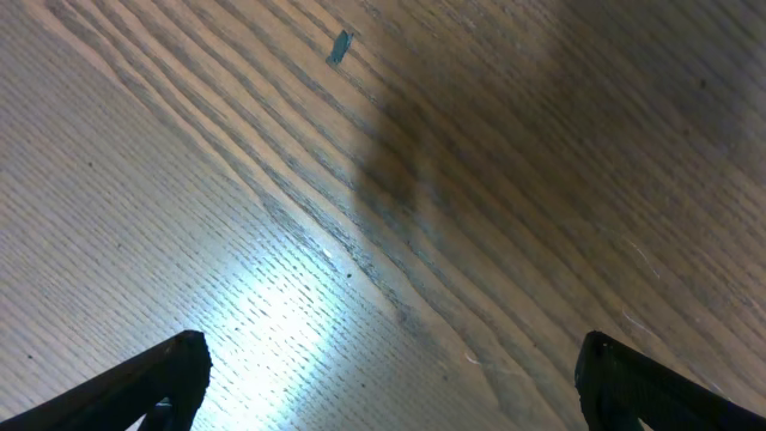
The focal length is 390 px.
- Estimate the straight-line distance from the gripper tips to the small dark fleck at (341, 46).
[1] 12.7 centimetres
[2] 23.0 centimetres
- 1
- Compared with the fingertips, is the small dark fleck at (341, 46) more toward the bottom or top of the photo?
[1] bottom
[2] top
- 2
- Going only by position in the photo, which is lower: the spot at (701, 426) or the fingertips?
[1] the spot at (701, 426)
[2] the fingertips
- 1
